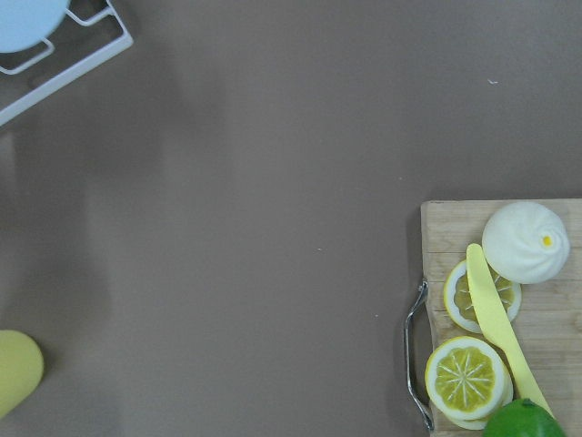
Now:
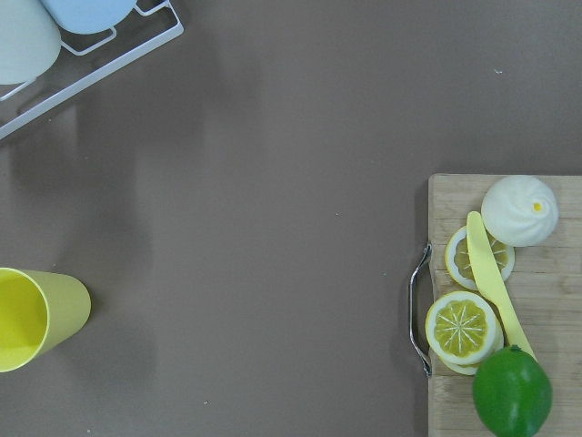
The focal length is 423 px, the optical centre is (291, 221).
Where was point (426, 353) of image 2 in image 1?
[426, 405]
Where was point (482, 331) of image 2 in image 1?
[489, 382]
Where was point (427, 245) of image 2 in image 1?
[423, 282]
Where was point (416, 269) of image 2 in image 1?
[412, 309]
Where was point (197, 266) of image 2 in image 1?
[161, 316]
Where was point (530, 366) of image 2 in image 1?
[546, 425]
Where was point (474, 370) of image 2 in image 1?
[482, 424]
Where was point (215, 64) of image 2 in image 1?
[173, 80]
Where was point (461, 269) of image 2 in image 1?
[462, 309]
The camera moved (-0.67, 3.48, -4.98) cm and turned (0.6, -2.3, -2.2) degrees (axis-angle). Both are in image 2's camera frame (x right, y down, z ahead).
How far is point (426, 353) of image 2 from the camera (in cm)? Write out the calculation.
Match in image 1: (426, 405)
Lens distortion: small
With the camera's turn undone = (426, 405) rotated by (-0.6, 2.3, 2.2) degrees = (438, 418)
Disparity in y = 418 - 353 = 65 px
Pixels from centre = 418 - 221 = 197 px
Depth = (focal length * move down - pixels from centre * move ahead) / disparity = (423 * 3.48 - 197 * (-4.98)) / 65 = (1472.04 - (-981.06)) / 65 = 2453.1 / 65 = 37.7 cm
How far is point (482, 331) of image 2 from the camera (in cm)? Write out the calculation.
Match in image 1: (489, 382)
Lens distortion: small
With the camera's turn undone = (489, 382) rotated by (-0.6, 2.3, 2.2) degrees = (504, 398)
Disparity in y = 398 - 331 = 67 px
Pixels from centre = 398 - 221 = 177 px
Depth = (focal length * move down - pixels from centre * move ahead) / disparity = (423 * 3.48 - 177 * (-4.98)) / 67 = (1472.04 - (-881.46)) / 67 = 2353.5 / 67 = 35.1 cm
